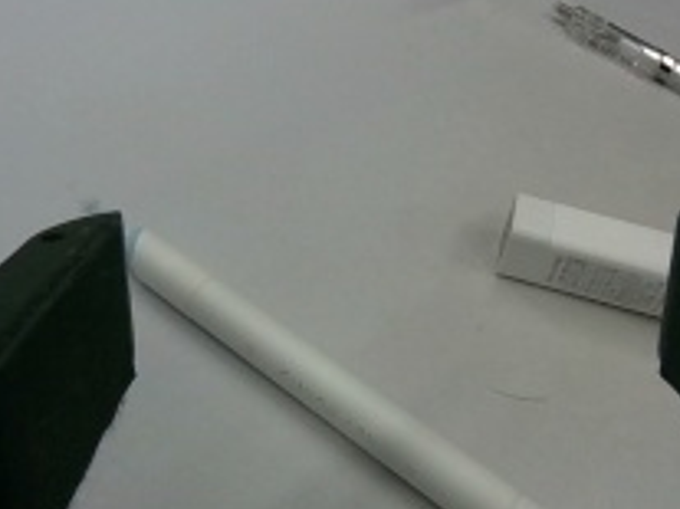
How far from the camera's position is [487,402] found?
0.611ft

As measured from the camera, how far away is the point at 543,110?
285 millimetres

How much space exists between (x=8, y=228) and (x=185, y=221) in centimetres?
4.9

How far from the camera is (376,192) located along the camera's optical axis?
236mm

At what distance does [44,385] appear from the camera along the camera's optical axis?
0.075 meters

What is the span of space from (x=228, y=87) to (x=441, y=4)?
13.0 centimetres

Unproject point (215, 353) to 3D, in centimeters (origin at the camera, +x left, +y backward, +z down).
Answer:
(3.2, -18.4, 2.5)

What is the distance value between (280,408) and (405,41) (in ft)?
0.628

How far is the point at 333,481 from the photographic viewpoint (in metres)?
0.165

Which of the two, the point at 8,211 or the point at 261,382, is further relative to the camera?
the point at 8,211

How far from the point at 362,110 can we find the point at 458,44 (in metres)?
0.074

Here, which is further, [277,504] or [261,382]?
[261,382]

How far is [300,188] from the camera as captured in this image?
0.758 ft

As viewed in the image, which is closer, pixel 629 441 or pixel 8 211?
pixel 629 441

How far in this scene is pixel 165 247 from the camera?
0.191m

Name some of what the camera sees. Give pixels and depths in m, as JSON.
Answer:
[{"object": "marker", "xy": [369, 425], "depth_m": 0.166}, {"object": "eraser", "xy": [586, 254], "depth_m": 0.202}]

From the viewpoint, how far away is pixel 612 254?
7.93 inches

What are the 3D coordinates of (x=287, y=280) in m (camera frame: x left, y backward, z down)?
(0.015, -0.204, 0.007)
